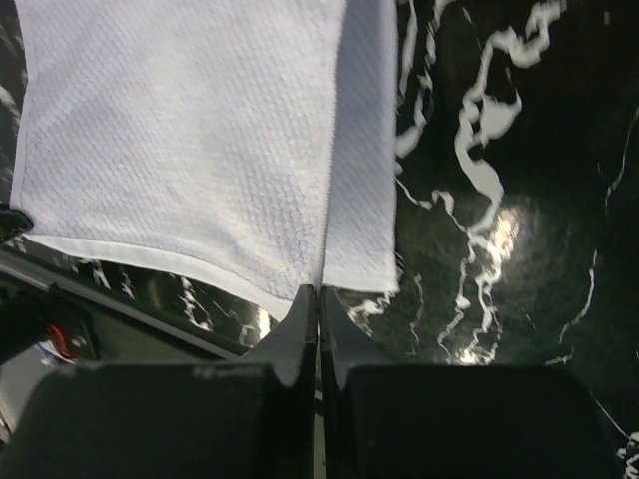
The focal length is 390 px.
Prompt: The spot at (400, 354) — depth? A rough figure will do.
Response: 10 inches, roughly.

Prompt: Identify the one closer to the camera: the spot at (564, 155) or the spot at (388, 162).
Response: The spot at (564, 155), it seems.

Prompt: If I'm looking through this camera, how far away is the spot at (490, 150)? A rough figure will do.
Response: The spot at (490, 150) sits about 7 inches away.

